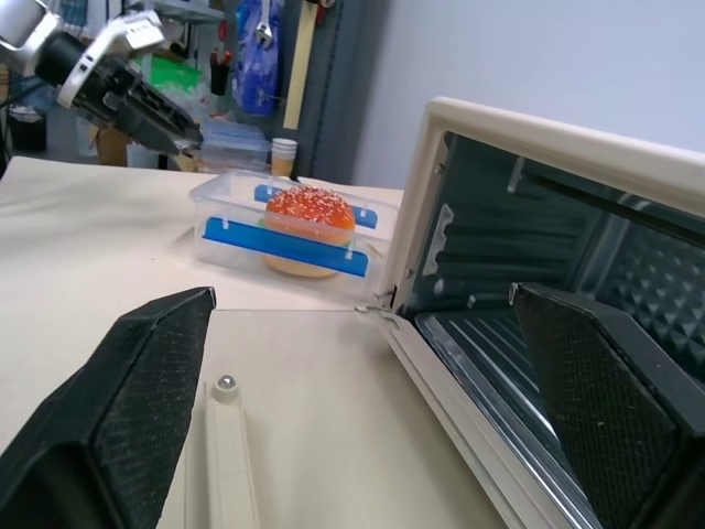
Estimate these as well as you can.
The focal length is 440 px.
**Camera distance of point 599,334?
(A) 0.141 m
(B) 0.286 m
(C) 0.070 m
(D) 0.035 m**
C

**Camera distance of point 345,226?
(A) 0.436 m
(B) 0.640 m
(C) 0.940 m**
A

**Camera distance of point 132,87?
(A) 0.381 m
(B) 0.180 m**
A

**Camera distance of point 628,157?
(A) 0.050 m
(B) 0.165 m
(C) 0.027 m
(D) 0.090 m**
B

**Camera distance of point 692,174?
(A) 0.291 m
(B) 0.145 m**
B

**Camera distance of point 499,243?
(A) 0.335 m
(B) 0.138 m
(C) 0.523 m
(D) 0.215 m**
A

